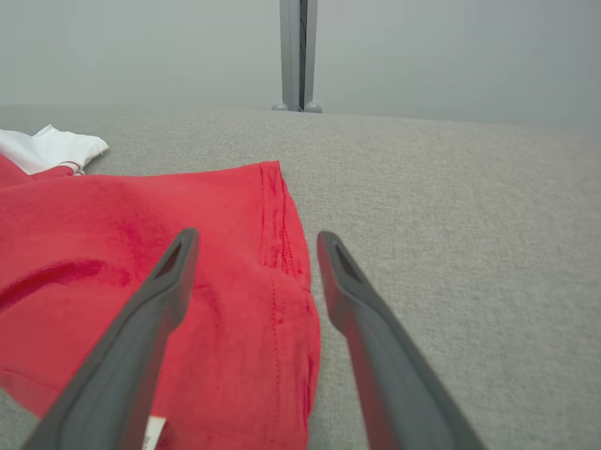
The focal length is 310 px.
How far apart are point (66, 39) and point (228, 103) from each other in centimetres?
41.2

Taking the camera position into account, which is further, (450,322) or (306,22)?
(306,22)

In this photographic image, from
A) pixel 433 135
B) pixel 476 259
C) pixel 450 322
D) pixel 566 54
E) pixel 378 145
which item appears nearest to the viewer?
pixel 450 322

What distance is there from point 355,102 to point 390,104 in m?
0.068

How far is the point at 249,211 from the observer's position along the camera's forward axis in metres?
0.213

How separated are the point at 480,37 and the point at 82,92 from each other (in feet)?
2.874

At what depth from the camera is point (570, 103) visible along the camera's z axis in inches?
22.15

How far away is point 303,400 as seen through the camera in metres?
0.134

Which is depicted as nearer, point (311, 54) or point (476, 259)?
point (476, 259)

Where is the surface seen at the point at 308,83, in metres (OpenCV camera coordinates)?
(0.015, -0.290, 0.624)

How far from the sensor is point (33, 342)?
0.459 ft

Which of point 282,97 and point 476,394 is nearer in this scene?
point 476,394

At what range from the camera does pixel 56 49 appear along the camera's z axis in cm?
63.7

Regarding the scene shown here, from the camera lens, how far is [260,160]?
273 mm

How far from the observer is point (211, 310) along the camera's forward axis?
0.509 feet

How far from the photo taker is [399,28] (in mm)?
531

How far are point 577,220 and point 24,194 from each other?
0.390 meters

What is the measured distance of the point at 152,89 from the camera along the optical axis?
67.2 cm

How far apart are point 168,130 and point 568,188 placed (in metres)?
0.371

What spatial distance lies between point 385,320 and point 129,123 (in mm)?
377

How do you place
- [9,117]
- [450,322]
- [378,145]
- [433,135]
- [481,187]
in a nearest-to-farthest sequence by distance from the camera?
[450,322] < [481,187] < [378,145] < [433,135] < [9,117]

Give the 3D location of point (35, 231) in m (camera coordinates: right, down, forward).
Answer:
(-0.173, 0.004, 0.177)

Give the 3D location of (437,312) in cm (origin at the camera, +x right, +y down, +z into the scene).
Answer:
(7.4, 4.8, 17.6)
